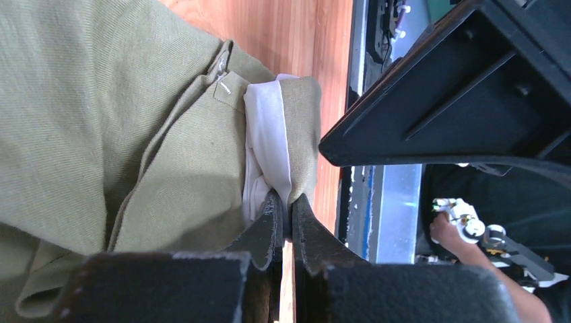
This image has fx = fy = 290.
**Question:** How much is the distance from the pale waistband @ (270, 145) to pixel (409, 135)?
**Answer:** 5.9 centimetres

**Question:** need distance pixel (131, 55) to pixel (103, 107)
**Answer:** 2.0 centimetres

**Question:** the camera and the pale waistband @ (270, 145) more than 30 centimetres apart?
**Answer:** nope

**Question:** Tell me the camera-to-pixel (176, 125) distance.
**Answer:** 10.6 centimetres

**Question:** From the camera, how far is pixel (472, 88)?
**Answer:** 11.0 centimetres

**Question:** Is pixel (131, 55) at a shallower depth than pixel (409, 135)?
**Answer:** yep

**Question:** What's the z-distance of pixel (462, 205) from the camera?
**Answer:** 77.4 centimetres

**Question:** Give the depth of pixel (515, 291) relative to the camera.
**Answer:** 68.0 centimetres

